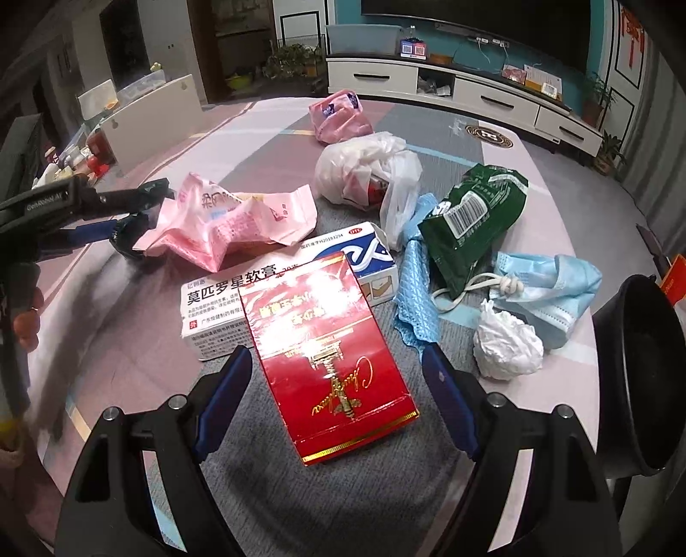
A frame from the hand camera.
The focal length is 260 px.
> i need the depth for the blue mask
around 4.4 inches
> What's the camera depth reading for the white medicine box?
around 5.5 inches
> Estimate how far from the lens the white plastic bag is.
around 6.9 inches
